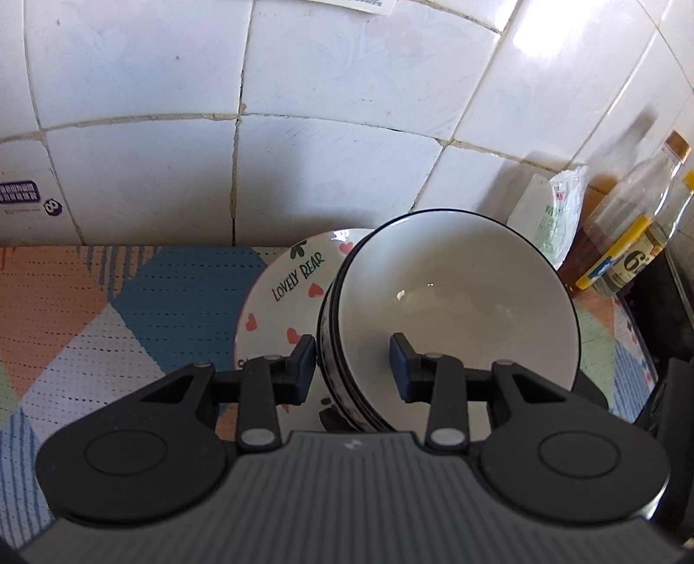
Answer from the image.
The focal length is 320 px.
the plate at (282, 299) camera range (inches)	8.5
farther of the white plastic bag at (551, 216) and the perforated mat at (129, 313)	white plastic bag
pixel (279, 129) distance from lens (inches)	7.7
dist the white plastic bag at (551, 216) to the perforated mat at (129, 313) (inches)	14.4
pixel (97, 349) camera distance (inches)	7.1
deeper of pixel (409, 18) and pixel (518, 405)	pixel (409, 18)
3D distance between the plate at (282, 299) and pixel (518, 405) (inches)	6.8
distance camera to pixel (265, 280) (inches)	8.1
